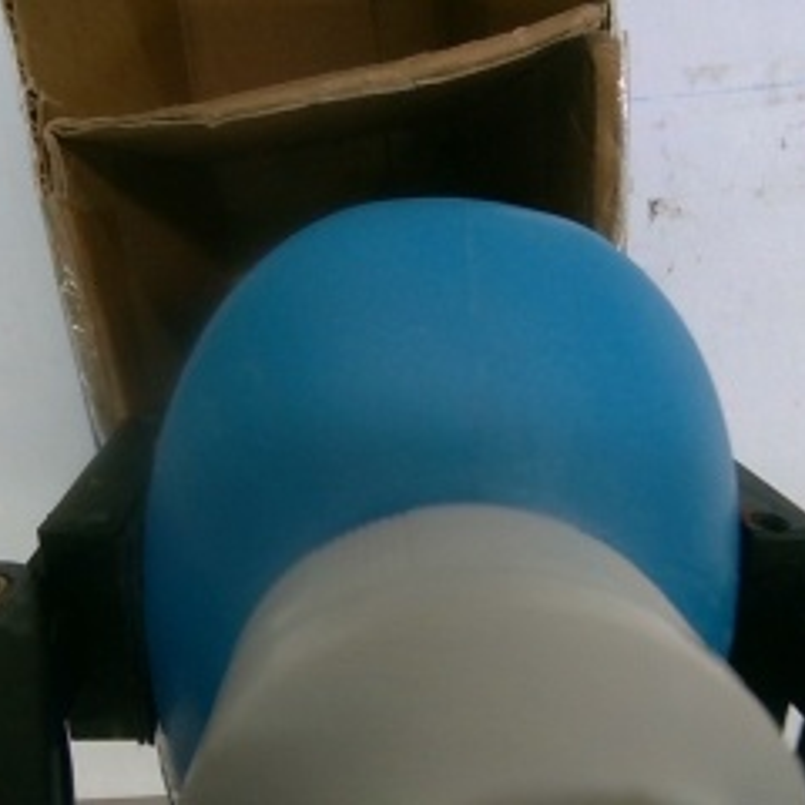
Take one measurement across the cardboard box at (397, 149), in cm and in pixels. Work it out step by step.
Physical span ≈ 10.2 cm
Edges: (47, 217), (620, 106)
Span in pixels = sqrt((620 - 47)^2 + (217 - 106)^2) = 584 px
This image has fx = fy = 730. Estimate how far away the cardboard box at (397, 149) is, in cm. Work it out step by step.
Distance from the camera = focal length * physical span / span in pixels = 730 * 10.2 / 584 = 12.7 cm
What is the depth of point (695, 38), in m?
0.27
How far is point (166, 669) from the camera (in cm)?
7.7
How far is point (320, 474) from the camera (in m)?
0.07
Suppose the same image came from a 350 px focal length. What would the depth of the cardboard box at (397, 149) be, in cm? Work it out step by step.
Distance from the camera = focal length * physical span / span in pixels = 350 * 10.2 / 584 = 6.1 cm
